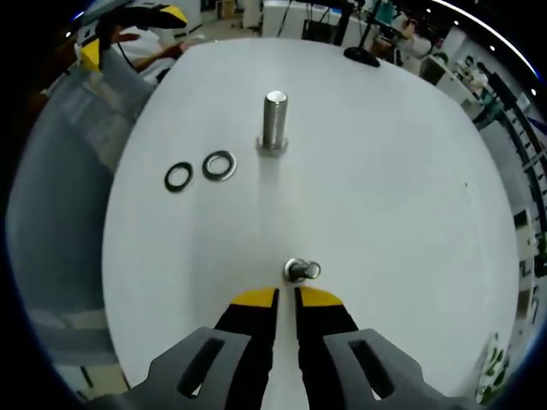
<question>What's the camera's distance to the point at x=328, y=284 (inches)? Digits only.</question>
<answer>5.6</answer>
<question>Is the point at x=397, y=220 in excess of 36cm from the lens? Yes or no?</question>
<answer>no</answer>
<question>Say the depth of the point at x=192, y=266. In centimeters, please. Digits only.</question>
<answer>13.7</answer>
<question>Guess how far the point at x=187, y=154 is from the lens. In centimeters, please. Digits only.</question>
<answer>17.5</answer>
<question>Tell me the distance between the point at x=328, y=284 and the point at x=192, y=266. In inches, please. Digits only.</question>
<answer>4.6</answer>
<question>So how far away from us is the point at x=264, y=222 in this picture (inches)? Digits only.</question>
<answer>6.2</answer>
